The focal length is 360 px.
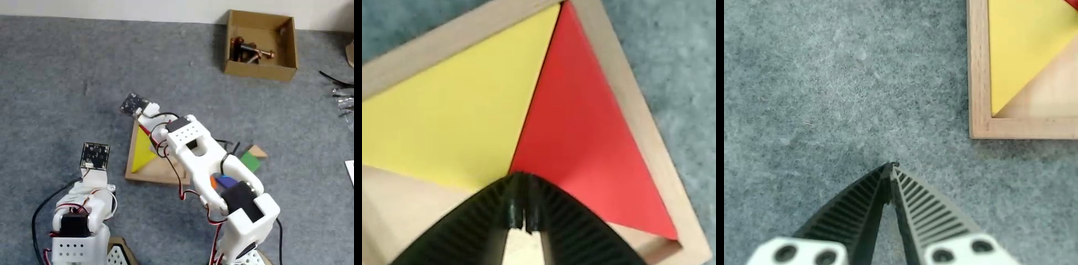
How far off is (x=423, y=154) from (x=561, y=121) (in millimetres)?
47

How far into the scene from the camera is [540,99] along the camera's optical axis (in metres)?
0.119

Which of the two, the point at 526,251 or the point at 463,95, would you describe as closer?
the point at 463,95

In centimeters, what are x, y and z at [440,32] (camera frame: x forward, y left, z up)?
(11.3, 3.1, 3.2)

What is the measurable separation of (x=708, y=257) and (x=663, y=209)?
29 mm

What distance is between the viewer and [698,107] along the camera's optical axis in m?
0.136

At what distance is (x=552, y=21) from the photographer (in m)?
0.115

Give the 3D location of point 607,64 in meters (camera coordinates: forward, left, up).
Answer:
(0.119, -0.023, 0.023)

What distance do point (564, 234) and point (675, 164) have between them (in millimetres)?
65

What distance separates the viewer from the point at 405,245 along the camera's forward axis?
133 millimetres

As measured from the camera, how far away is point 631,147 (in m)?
0.125

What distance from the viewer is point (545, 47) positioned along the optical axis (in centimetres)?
11.6

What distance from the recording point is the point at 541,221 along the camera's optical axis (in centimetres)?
10.7

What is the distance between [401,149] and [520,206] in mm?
43

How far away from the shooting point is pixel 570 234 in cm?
9.5

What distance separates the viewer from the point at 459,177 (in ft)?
0.395

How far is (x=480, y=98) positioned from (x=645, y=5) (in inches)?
2.68

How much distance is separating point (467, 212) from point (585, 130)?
4.8cm

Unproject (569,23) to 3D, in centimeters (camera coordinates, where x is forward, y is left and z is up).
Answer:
(11.6, -1.0, 3.6)
